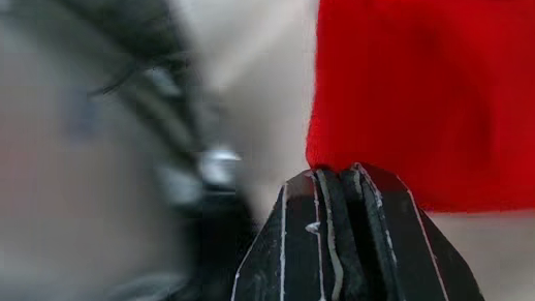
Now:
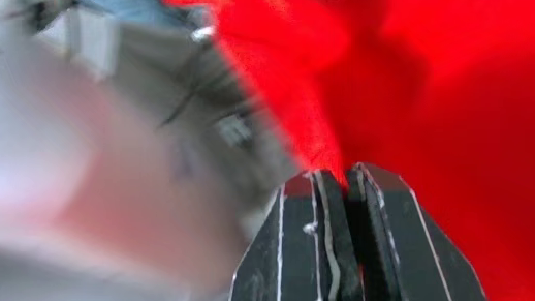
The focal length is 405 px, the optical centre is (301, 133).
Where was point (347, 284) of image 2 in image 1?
on the gripper
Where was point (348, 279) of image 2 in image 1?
on the gripper
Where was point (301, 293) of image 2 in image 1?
on the gripper
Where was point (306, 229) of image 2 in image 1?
on the gripper
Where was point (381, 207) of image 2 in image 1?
on the gripper
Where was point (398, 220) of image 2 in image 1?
on the gripper
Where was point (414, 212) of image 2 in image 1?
on the gripper
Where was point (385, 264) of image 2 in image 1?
on the gripper
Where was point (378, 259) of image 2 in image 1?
on the gripper
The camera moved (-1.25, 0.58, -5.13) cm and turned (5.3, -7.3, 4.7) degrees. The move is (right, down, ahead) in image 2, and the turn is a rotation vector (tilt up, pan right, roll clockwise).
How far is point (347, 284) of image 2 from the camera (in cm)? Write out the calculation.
Same point in image 1: it moves with the camera, so can't triangulate
Depth ≈ 6.2 cm
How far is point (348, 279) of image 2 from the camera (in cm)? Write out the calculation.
Same point in image 1: it moves with the camera, so can't triangulate
Depth ≈ 6.2 cm
